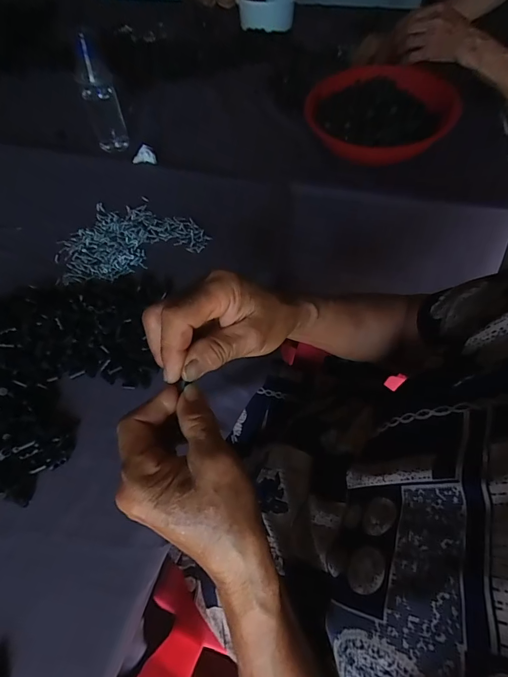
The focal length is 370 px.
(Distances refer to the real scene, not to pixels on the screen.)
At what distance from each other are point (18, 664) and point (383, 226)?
69.7 cm

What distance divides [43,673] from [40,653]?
1.4 cm

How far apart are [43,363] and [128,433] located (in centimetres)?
28.1

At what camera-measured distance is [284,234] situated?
0.659 meters

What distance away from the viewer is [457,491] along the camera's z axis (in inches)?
8.60

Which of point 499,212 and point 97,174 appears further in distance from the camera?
point 97,174

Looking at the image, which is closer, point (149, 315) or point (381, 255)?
point (149, 315)

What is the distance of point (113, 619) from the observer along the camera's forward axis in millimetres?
329

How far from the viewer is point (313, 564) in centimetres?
29.7

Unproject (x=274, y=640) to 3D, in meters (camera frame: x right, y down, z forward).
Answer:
(0.011, 0.163, 0.202)

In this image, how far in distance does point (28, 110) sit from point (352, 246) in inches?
29.58

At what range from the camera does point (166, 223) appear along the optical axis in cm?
58.7

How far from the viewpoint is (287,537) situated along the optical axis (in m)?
0.332

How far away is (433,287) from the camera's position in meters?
0.680

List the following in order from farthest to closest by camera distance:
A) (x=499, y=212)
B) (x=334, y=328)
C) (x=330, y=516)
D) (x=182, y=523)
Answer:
(x=499, y=212), (x=334, y=328), (x=330, y=516), (x=182, y=523)

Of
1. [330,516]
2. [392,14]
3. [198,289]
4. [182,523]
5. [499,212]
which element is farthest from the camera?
[392,14]

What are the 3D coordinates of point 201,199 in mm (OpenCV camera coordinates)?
(-89, -234, 630)

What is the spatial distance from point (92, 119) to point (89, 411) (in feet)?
1.905

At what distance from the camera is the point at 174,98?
2.732ft

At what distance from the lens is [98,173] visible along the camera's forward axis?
668 mm

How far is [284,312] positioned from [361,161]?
19.36 inches

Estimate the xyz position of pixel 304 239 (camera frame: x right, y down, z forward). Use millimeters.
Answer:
(89, -177, 662)

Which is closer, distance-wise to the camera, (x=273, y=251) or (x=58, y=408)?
(x=58, y=408)
